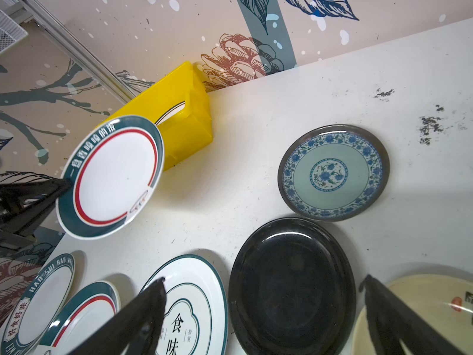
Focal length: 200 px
Lining my fingers up with the black plate at pixel (291, 295) takes a sideways move of 29 millimetres to the right.
The vertical component of the black plate at pixel (291, 295)'s offset from the gripper axis, in the wrist image, is 134 millimetres down.
Horizontally, the yellow rectangular plastic bin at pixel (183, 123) is offset from the gripper to the left.
The gripper's remaining advance to be level with the yellow rectangular plastic bin is 348 millimetres.
